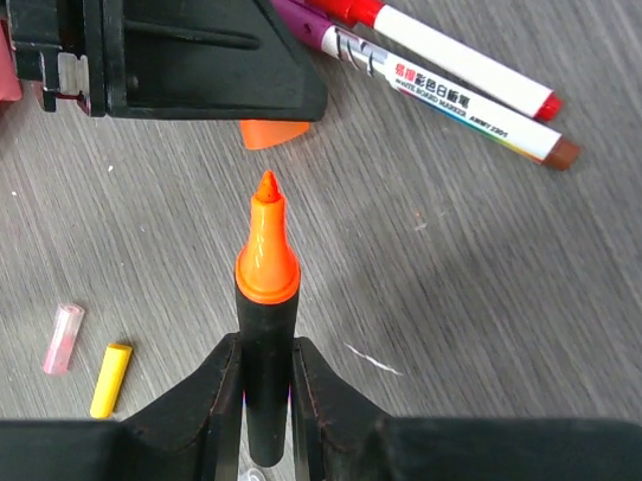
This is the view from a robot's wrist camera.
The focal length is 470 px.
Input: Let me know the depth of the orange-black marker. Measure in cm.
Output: The camera depth at the orange-black marker is 10.5 cm.
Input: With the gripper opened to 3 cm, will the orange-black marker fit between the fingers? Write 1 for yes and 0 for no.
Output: 1
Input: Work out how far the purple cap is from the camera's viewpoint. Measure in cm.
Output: Seen from the camera, the purple cap lies at a depth of 17.8 cm.
